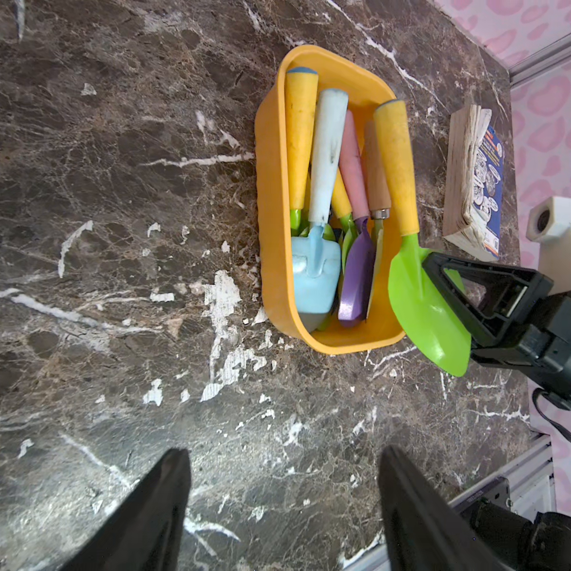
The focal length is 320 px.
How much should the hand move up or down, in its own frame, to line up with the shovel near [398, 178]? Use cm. up 3.2cm
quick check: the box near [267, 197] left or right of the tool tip left
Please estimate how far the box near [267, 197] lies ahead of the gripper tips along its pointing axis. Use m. approximately 0.215m
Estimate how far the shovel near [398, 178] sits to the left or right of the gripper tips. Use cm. right 11.6cm
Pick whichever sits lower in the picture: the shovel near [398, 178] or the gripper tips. the gripper tips
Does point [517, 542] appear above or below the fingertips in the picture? below
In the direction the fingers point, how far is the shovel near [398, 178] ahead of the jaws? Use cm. approximately 26.9cm
